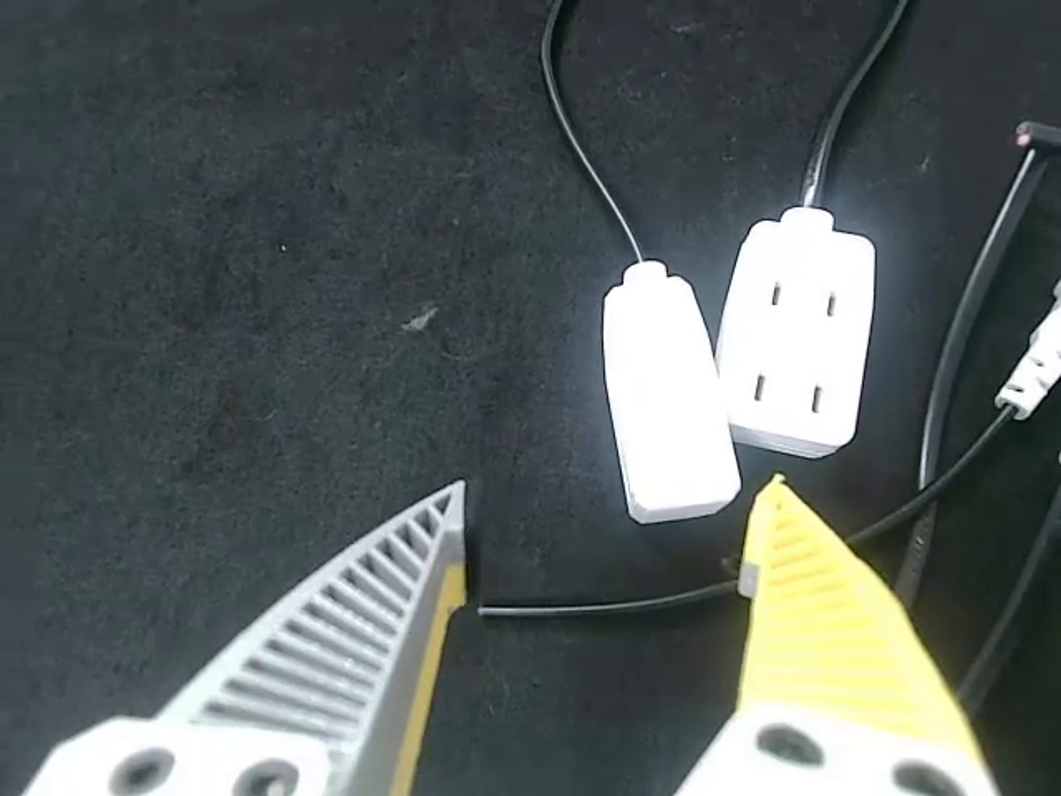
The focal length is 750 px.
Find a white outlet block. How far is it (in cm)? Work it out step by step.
Position in the image: (798, 315)
Edge pixels: (777, 450), (812, 209)
Size in the image = √((812 - 777)² + (450 - 209)²) = 244 px
Real size ≈ 5.5 cm
Depth = focal length · real size / size in the image = 750 · 5.5 / 244 = 16.9 cm
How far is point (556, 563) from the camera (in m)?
0.17
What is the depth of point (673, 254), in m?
0.18
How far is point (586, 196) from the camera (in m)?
0.19
